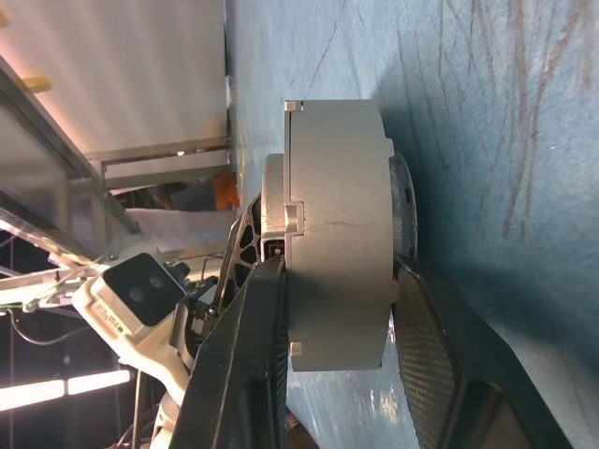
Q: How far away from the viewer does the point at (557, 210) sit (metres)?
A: 0.071 metres
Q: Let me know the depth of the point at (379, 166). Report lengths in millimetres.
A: 91 millimetres
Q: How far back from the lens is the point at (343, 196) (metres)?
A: 0.089 metres
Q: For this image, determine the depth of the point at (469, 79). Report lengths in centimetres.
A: 8.8 centimetres
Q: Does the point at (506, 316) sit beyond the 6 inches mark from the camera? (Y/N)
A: N
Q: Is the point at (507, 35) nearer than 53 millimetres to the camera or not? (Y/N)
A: N
